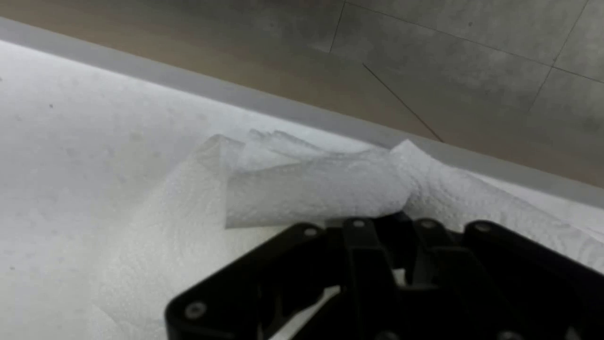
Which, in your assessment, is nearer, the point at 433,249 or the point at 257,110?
the point at 433,249

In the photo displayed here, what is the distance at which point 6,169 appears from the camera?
0.176 m

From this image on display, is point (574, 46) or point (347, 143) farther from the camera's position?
point (574, 46)

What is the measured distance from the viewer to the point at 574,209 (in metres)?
0.168

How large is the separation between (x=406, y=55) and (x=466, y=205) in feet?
2.838

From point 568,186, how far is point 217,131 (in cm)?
18.3

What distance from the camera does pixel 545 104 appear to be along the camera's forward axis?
96.0cm

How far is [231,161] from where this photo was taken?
0.524 ft

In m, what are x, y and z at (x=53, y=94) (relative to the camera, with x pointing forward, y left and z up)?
(0.159, 0.115, 0.035)

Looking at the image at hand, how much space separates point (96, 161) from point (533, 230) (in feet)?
0.671

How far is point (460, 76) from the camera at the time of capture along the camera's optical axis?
941 mm

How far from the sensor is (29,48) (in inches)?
5.99

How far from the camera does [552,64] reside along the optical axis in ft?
3.011

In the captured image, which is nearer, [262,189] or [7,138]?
[262,189]

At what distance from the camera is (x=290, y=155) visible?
158 mm

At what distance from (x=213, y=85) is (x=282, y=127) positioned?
4.5 centimetres

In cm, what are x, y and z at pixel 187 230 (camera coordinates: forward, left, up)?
(16.4, 5.5, -2.8)

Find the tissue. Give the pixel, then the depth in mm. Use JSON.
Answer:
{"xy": [312, 194], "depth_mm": 143}
